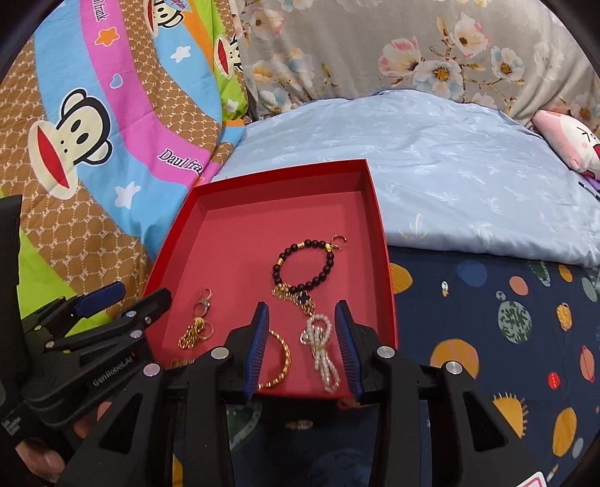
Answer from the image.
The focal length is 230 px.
range to pixel (312, 382): 17 centimetres
pixel (331, 286) camera range: 22 centimetres
distance between pixel (321, 146) and pixel (352, 366): 47 centimetres
camera-to-pixel (217, 207) distance: 33 centimetres
pixel (210, 410) camera range: 5 centimetres
pixel (321, 146) camera distance: 46 centimetres
pixel (415, 89) depth (from camera): 69 centimetres
range to pixel (352, 366): 8 centimetres
